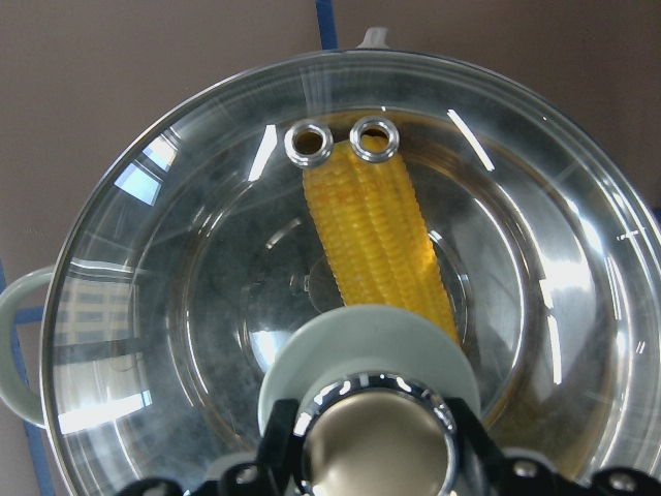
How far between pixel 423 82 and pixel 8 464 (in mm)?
371

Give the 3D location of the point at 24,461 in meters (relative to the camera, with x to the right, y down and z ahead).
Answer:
(-0.218, 0.151, 0.330)

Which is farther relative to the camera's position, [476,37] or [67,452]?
[476,37]

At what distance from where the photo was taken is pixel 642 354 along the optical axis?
0.19 m

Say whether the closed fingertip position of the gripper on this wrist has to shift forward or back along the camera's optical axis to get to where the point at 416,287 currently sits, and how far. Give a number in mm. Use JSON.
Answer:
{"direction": "forward", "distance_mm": 61}

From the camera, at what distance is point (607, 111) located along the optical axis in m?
0.30

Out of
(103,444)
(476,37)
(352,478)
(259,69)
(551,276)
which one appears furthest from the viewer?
(476,37)

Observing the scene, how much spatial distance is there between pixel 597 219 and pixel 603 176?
2.0 centimetres

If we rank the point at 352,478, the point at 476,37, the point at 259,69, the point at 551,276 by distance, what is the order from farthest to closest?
the point at 476,37 → the point at 551,276 → the point at 259,69 → the point at 352,478

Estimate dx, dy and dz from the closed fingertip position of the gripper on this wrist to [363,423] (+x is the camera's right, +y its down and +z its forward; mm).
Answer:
(-4, -13, -33)

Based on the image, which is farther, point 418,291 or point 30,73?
point 30,73

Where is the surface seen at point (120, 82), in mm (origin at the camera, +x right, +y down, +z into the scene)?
(-136, -102, 299)

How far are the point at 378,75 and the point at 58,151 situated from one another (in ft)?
0.76

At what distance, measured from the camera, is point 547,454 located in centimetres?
22.4

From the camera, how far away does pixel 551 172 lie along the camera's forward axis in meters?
0.19

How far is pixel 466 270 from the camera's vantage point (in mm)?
264

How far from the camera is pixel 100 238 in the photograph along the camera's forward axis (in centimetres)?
18.2

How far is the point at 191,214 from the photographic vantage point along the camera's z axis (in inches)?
8.20

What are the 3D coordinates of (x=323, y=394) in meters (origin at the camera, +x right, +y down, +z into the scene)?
(-0.004, 0.041, 0.131)

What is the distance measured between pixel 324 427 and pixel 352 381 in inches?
0.55

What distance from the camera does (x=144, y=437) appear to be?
20.6 cm

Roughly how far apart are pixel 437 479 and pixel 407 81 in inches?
5.32

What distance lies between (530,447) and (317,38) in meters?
0.26

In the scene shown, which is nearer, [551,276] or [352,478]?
[352,478]

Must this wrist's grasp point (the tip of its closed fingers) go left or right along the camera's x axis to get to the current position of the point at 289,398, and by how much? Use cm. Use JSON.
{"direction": "left", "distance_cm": 2.5}

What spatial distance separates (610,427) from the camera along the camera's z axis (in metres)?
0.20

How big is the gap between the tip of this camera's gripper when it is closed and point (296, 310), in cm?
12.5
